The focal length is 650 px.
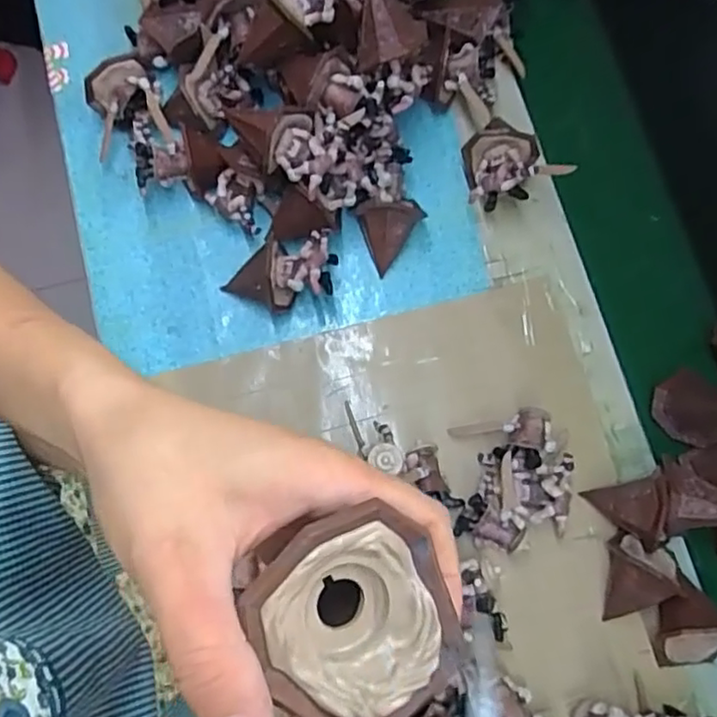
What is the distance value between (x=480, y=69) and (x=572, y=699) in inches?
21.50

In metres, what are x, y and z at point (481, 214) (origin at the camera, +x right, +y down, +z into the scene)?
(0.115, -0.134, 0.607)

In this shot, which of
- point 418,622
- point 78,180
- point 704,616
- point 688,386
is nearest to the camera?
point 418,622

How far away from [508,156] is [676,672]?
45.2cm

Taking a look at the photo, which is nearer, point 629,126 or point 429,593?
point 429,593

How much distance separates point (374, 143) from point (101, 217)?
0.874ft

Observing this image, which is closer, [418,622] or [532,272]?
[418,622]

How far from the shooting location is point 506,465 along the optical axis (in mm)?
529

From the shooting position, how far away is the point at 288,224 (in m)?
0.57

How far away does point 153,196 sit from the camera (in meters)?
0.62

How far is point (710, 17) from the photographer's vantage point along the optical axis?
2.151 feet

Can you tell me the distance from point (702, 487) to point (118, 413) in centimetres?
47.0

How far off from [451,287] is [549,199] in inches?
5.02

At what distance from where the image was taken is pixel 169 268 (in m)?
0.60

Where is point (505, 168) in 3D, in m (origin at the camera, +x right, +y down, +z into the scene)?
(0.127, -0.164, 0.562)

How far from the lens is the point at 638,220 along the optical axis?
0.64 m

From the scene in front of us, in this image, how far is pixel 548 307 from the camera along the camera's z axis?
1.935 ft

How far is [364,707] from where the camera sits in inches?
7.18

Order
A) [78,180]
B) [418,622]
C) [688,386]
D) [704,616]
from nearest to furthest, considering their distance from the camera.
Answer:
[418,622] → [704,616] → [688,386] → [78,180]

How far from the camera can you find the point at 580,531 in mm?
542

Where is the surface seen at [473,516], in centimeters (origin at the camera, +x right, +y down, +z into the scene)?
(9.3, 12.8, 52.8)

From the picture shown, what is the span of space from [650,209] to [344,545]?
57.1 cm
